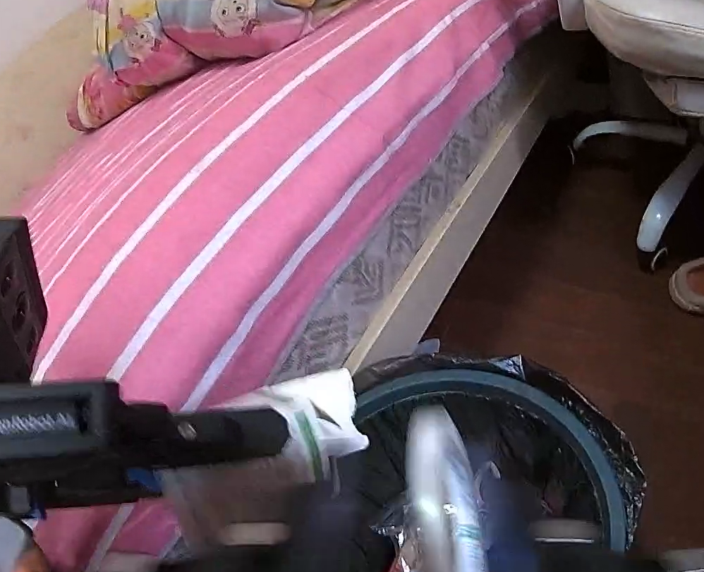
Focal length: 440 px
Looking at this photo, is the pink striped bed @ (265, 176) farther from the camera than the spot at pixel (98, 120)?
nope
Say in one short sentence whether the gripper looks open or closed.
It's hard to tell, because the gripper's fingers are blurred at the bottom of the photo.
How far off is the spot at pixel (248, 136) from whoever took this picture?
39.1 centimetres
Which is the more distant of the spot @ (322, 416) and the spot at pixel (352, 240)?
the spot at pixel (352, 240)
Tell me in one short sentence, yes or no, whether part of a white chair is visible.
Yes, part of a white chair is visible at the top right.
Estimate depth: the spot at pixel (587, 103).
100.9 centimetres
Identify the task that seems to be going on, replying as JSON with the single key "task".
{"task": "putting trash into a lined bin"}
